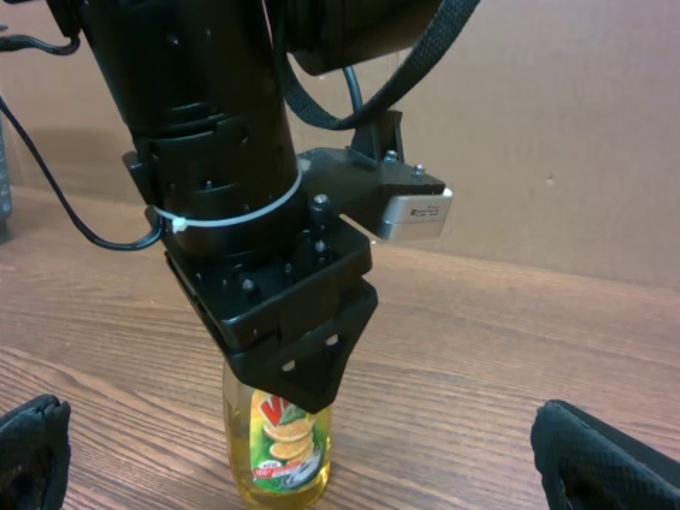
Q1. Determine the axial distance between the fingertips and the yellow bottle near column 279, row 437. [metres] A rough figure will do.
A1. Around 0.11 metres

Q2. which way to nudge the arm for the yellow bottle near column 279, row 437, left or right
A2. Left

